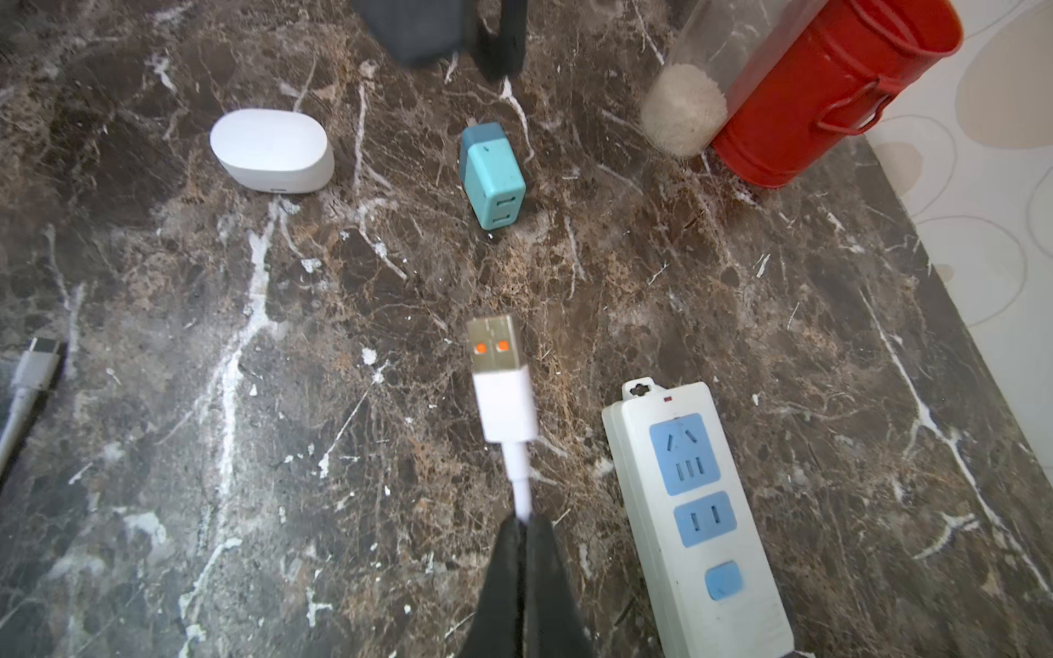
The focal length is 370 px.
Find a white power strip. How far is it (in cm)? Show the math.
Location: (698, 495)
Endpoints: (634, 538), (749, 507)
Size in the image = √((749 - 634)² + (538 - 507)²) = 119 px
True size ≈ 6.3 cm
Depth = focal length · true size / size in the image = 370 · 6.3 / 119 = 19.6 cm
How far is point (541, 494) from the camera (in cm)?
20.6
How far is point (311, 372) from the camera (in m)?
0.200
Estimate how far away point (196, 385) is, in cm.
18.7
